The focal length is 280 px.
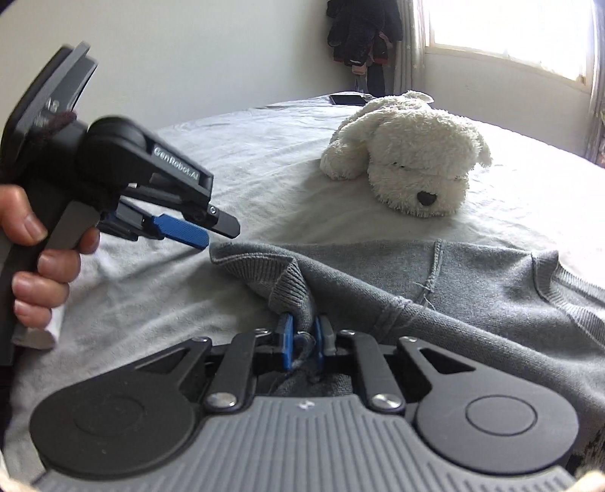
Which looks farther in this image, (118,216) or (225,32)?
(225,32)

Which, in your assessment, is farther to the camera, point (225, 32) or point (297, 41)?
point (297, 41)

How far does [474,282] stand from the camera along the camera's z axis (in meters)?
0.186

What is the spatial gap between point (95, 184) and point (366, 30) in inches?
91.84

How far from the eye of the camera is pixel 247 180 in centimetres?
36.3

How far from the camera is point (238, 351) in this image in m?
0.082

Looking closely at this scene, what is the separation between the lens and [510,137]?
730mm

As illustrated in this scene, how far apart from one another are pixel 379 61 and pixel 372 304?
2.420 meters

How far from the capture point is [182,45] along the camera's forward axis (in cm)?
117.9

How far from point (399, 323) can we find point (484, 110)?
2.352 meters

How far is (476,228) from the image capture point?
25.7 centimetres

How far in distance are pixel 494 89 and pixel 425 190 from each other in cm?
218.1

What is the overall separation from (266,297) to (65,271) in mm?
132

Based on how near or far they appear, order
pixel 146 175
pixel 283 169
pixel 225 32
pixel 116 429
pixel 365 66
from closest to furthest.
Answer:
1. pixel 116 429
2. pixel 146 175
3. pixel 283 169
4. pixel 225 32
5. pixel 365 66

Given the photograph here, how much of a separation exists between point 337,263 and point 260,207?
0.126 meters

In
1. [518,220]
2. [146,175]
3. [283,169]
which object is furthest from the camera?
[283,169]

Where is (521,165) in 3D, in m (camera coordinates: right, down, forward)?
(0.480, -0.190, 0.463)

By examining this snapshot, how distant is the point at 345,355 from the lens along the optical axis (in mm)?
91

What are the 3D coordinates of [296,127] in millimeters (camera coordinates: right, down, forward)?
(-20, -326, 693)

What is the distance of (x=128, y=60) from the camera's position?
101.9cm

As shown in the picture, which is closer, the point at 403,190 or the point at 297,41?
the point at 403,190

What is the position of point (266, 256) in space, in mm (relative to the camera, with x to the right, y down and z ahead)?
(-22, 3, 162)

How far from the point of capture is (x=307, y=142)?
498 mm
